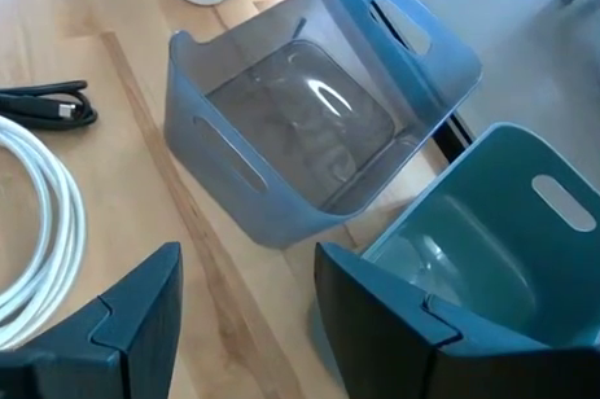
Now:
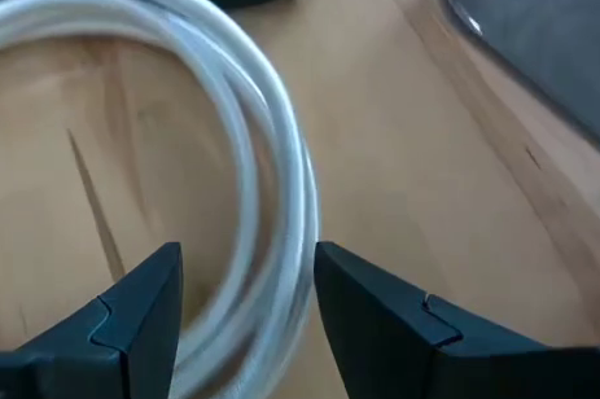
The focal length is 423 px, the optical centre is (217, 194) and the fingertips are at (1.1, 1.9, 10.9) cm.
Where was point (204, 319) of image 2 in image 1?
[13, 286]
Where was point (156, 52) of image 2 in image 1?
[7, 151]
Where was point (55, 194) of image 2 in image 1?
out of view
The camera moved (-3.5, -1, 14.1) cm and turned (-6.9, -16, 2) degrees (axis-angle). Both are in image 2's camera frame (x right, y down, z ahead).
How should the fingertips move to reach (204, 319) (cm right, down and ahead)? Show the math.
In image 1: (13, 286)
Lens distortion: small
With the camera's turn undone = (13, 286) rotated by (6.9, 16, -2) degrees = (149, 232)
Disparity in y = 232 − 319 = -87 px
Pixels from centre = 232 − 194 = 38 px
Depth = (focal length × move down − pixels from centre × move ahead) ÷ disparity = (423 × (-1) − 38 × 14.1) ÷ (-87) = (-423 − 535.8) ÷ (-87) = -958.8 ÷ (-87) = 11.0 cm
Right of the camera = (x − centre x) × depth ÷ focal length = (204 − 217) × 11.0 ÷ 423 = -0.3 cm
Down from the camera = (y − centre y) × depth ÷ focal length = (319 − 194) × 11.0 ÷ 423 = 3.3 cm
From the fingertips = (right, down, depth) − fingertips = (-0.3, 3.3, 11.0) − (1.1, 1.9, 10.9) = (-1.4, 1.4, 0.1) cm
Between the fingers? maybe
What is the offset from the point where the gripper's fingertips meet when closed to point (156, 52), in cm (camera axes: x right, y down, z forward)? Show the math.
In image 1: (7, 151)
Lens distortion: small
With the camera's turn undone = (7, 151) rotated by (6.9, 16, -2) degrees = (135, 110)
Disparity in y = 110 − 52 = 58 px
Pixels from centre = 110 − 194 = -84 px
Depth = (focal length × move down − pixels from centre × move ahead) ÷ disparity = (423 × (-1) − (-84) × 14.1) ÷ 58 = (-423 − (-1184.4)) ÷ 58 = 761.4 ÷ 58 = 13.1 cm
Right of the camera = (x − centre x) × depth ÷ focal length = (156 − 217) × 13.1 ÷ 423 = -1.9 cm
Down from the camera = (y − centre y) × depth ÷ focal length = (52 − 194) × 13.1 ÷ 423 = -4.4 cm
From the fingertips = (right, down, depth) − fingertips = (-1.9, -4.4, 13.1) − (1.1, 1.9, 10.9) = (-3.0, -6.3, 2.2) cm
Between the fingers? no
